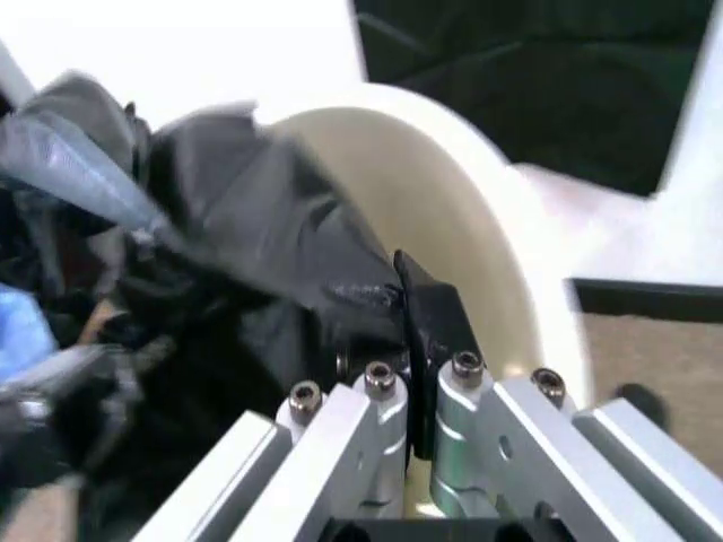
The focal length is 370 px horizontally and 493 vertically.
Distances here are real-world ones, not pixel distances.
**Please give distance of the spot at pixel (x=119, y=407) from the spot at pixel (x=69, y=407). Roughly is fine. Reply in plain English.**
Estimated: 26 mm.

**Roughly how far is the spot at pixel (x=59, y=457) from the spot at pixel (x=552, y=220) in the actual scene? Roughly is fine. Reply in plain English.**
roughly 593 mm

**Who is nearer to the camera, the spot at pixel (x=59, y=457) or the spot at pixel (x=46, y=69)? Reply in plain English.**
That's the spot at pixel (x=59, y=457).

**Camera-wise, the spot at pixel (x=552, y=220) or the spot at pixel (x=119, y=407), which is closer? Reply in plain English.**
The nearer one is the spot at pixel (x=119, y=407).

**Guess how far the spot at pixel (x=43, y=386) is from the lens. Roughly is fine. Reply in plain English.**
Somewhere near 174 mm.

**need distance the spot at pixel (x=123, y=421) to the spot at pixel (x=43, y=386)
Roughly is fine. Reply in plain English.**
Estimated: 38 mm.

